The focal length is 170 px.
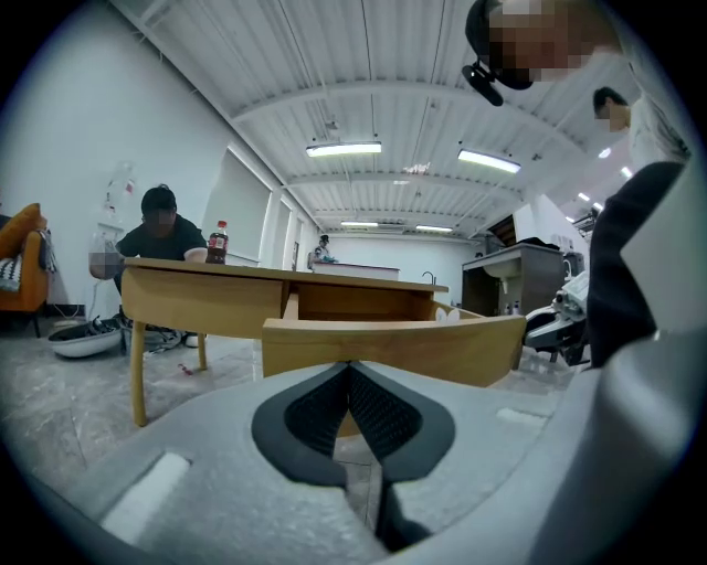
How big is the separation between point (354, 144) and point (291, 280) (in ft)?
8.934

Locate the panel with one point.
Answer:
(386, 347)

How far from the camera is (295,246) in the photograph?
505.1 centimetres

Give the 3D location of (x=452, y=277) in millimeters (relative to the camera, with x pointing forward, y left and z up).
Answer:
(5001, -3368, 64)

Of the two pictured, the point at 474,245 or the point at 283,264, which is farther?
the point at 474,245

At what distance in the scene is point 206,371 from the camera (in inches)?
22.44

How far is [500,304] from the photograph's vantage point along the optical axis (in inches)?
52.99

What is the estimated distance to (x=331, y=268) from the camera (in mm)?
506

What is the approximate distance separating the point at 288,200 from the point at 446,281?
5.332 meters

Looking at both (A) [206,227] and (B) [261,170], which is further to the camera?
(B) [261,170]

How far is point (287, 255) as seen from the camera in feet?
14.413

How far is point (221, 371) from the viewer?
0.623 meters

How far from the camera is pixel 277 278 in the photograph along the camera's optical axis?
28.3cm

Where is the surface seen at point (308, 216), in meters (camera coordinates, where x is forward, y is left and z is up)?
(5.266, 1.375, 2.087)

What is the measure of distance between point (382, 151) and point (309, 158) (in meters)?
1.424

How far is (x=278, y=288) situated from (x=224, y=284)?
0.343 feet

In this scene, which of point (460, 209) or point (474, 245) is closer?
point (460, 209)

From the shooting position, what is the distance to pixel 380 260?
5.380 meters
